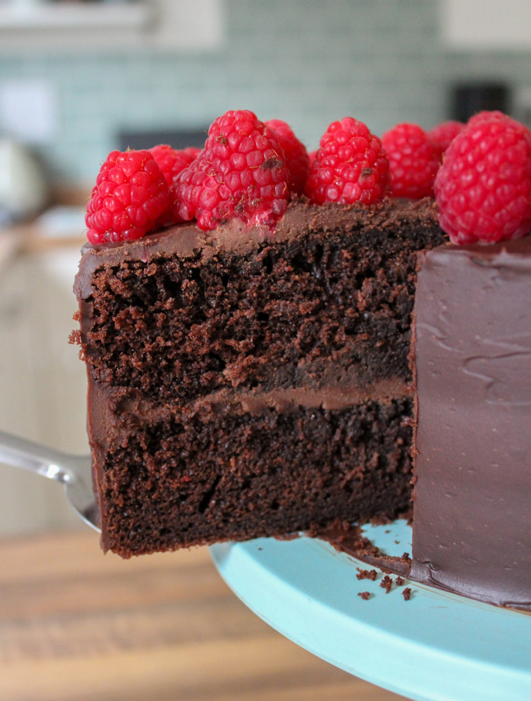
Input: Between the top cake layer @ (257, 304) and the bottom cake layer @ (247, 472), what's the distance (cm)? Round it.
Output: About 5 centimeters
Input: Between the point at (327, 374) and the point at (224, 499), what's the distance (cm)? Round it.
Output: About 4 centimeters
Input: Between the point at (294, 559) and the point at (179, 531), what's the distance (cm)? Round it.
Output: About 4 centimeters
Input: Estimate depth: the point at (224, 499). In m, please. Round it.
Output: About 0.28 meters
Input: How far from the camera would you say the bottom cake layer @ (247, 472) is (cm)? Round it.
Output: About 28 centimeters
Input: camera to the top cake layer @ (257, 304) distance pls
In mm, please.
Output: About 261 millimeters
